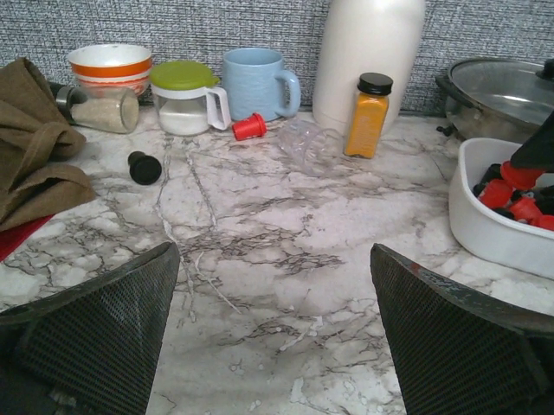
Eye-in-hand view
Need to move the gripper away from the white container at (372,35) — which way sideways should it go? Left.
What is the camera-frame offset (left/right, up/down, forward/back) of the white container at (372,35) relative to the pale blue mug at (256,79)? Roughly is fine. 15 cm to the right, 4 cm up and 5 cm back.
